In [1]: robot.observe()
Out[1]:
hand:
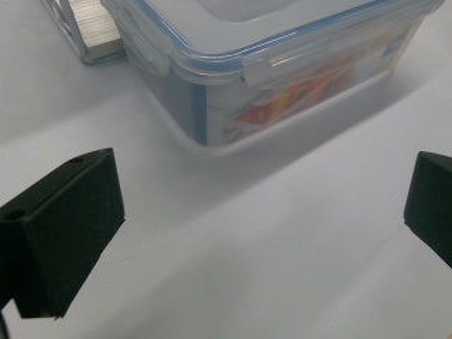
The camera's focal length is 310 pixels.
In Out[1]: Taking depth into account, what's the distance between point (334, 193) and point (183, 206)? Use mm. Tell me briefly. Looks like 83 millimeters.
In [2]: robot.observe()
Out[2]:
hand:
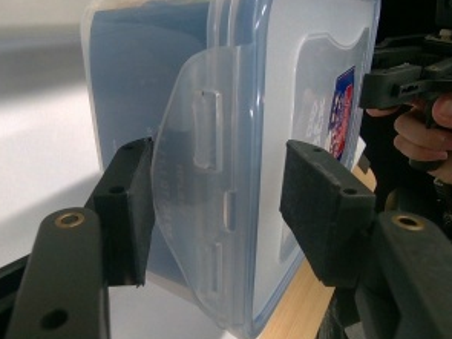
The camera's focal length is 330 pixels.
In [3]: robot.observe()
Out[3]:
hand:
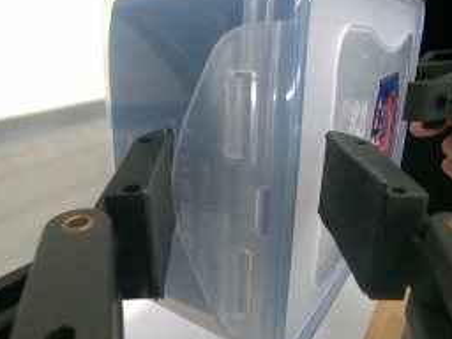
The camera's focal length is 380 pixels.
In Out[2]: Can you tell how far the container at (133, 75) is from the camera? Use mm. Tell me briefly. About 131 millimeters from the camera.
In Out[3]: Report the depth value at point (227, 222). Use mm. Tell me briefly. I'd say 135 millimeters.
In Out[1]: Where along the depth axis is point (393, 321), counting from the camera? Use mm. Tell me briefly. Depth: 129 millimeters.
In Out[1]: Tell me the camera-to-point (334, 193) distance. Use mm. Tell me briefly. The depth is 168 millimeters.
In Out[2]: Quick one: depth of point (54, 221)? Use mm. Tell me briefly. Approximately 74 millimeters.
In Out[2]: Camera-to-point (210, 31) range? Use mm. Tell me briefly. 100 millimeters, roughly.
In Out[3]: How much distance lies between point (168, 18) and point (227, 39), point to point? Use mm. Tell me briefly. About 30 millimeters.
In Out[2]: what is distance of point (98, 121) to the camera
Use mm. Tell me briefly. Point (98, 121) sits about 155 millimeters away.
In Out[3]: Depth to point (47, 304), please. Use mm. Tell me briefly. Point (47, 304) sits about 56 millimeters away.
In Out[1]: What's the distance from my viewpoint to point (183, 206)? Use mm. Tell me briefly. Estimated at 159 millimeters.
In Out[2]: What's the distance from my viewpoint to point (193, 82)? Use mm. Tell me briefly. Roughly 110 millimeters from the viewpoint.
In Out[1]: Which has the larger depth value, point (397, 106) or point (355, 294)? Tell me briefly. Point (397, 106), it's more distant.
